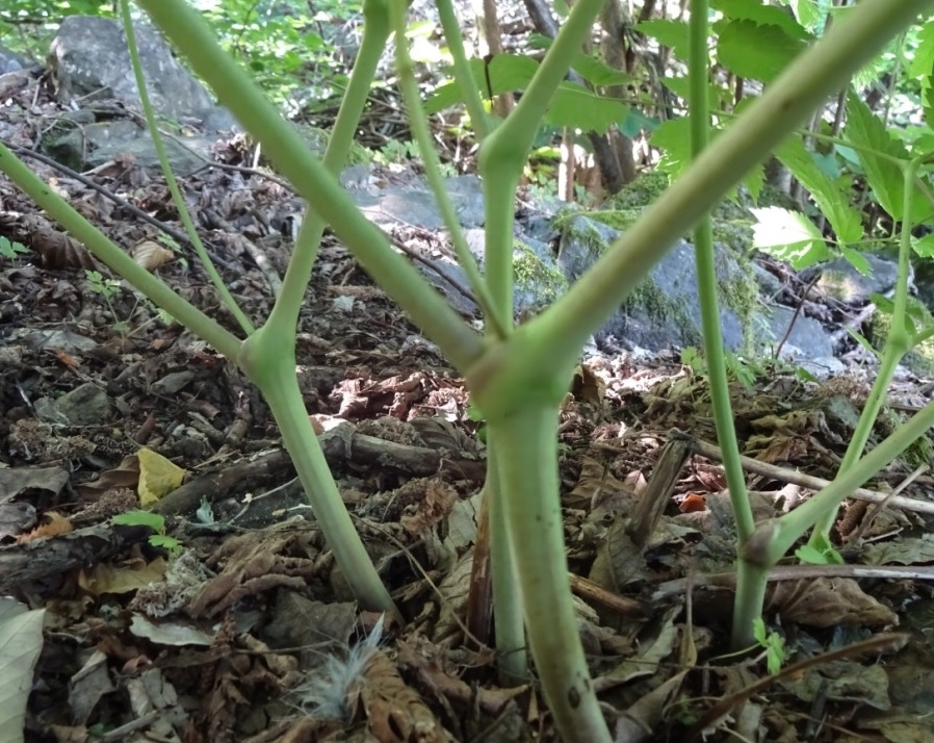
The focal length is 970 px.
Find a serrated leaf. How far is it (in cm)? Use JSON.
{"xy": [873, 163], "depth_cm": 45.3}
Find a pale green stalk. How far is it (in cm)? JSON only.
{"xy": [886, 363], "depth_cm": 43.6}
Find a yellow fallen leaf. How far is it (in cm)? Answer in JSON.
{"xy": [156, 477], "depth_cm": 55.5}
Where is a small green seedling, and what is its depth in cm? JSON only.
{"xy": [152, 524], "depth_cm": 47.9}
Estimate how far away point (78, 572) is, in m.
0.475
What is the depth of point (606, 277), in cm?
28.6
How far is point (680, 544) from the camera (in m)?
0.484
